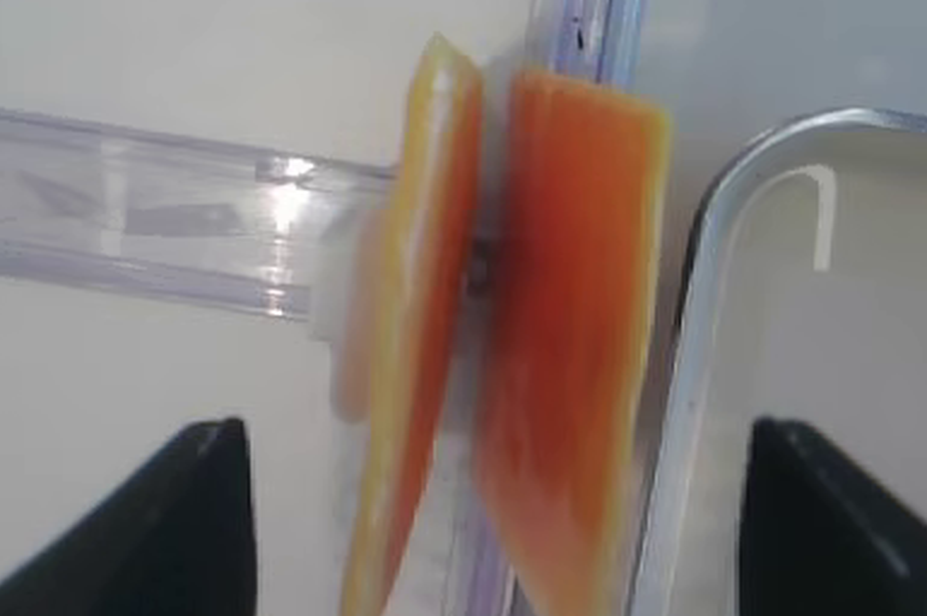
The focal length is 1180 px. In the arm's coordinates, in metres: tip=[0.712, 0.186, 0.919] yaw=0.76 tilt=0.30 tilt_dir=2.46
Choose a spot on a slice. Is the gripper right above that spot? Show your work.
Slice: at (586, 145)
Going straight down, the gripper lands at: (511, 309)
Offset right in the picture ≈ 0.013 m
Offset up in the picture ≈ 0.031 m
Picture right, in the arm's axes = (cos(yaw), sin(yaw)) = (cos(0.76), sin(0.76)) = (0.725, 0.689)
Picture up, in the arm's axes = (-sin(yaw), cos(yaw)) = (-0.689, 0.725)
Move = offset right · picture right + offset up · picture up = 0.013 · (0.725, 0.689) + 0.031 · (-0.689, 0.725) = (-0.012, 0.031) m
Goal = tip + move = (0.712, 0.186) + (-0.012, 0.031) = (0.700, 0.217) m
Length of the move = √((-0.012)² + 0.031²) = 0.033 m
Lined up (within 0.02 m)? 0.033 ≥ 0.02, so no
